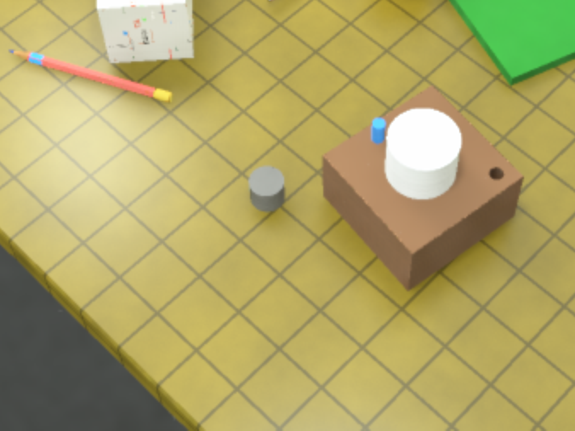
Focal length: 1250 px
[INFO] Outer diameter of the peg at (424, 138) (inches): 2
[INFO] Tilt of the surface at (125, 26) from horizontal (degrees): 90
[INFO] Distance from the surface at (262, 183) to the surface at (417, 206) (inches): 4
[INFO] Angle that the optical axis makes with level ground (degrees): 60
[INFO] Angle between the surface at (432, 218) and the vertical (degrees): 90
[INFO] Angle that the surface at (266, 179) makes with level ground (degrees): 0
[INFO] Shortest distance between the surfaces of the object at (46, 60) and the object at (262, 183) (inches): 4
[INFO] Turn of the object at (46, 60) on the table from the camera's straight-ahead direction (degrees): 67
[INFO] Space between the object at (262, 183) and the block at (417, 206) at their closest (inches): 1
